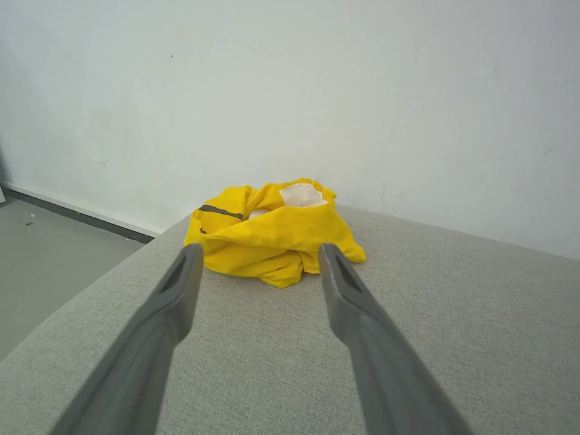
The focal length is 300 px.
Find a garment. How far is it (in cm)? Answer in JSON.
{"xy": [273, 235], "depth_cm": 27.9}
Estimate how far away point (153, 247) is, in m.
0.40
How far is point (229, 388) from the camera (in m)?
0.22
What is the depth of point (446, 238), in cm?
40.5
